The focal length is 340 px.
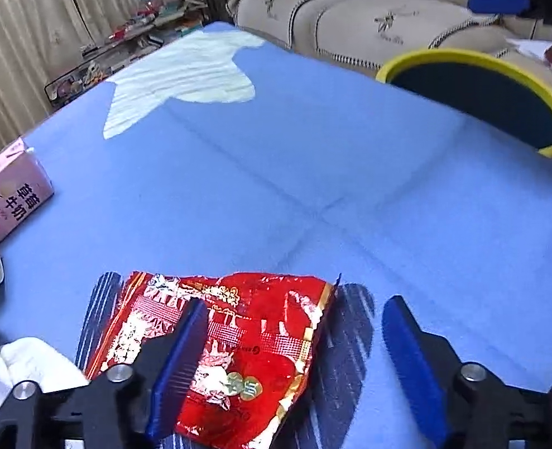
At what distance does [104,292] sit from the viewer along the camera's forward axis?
0.588ft

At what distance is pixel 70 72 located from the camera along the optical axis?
1.944 meters

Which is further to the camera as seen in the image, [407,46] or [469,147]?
[407,46]

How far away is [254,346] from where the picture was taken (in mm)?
131

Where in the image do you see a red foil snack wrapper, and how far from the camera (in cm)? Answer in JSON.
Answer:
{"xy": [232, 344], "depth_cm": 13.3}

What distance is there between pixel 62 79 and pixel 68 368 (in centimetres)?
253.5

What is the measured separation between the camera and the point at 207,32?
0.365m

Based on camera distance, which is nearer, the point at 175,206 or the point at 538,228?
the point at 538,228

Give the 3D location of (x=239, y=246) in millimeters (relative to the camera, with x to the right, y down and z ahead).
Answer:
(-20, 12, 185)

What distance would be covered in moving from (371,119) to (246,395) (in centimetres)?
19.9

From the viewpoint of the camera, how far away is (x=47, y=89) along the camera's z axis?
6.360ft

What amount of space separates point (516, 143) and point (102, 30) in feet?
9.181

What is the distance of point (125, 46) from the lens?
1.985 m

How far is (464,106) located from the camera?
1.338 ft

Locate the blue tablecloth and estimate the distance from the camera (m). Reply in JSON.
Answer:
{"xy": [294, 165], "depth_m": 0.218}

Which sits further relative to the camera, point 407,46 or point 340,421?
point 407,46

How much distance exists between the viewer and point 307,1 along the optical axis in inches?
51.53

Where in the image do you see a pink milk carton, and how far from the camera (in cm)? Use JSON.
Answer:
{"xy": [4, 193], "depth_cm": 20.7}

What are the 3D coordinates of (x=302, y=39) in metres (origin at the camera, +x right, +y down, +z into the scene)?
(0.112, -0.815, 1.369)

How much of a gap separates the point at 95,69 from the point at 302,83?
230.6 cm
